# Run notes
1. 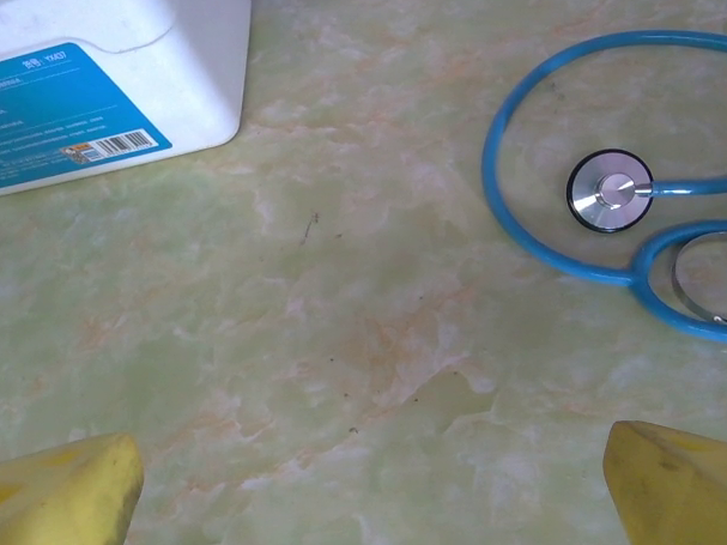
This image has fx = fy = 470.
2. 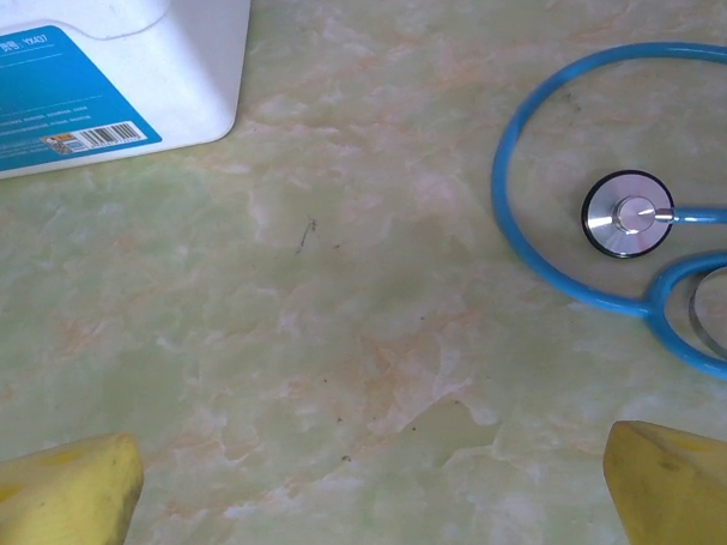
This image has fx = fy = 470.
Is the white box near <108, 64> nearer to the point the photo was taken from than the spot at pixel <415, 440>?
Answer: no
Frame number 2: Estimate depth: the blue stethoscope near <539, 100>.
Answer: 11.7 inches
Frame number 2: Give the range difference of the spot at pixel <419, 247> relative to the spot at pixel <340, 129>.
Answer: -2.0 inches
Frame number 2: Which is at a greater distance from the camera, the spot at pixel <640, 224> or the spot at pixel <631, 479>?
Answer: the spot at pixel <640, 224>
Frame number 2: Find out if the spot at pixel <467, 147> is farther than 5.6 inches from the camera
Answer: yes
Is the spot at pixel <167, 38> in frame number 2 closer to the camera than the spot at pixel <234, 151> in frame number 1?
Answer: yes
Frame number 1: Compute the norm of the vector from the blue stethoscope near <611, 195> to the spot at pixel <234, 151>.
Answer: 10.5 inches
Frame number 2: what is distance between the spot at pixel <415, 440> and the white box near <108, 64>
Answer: 10.7 inches
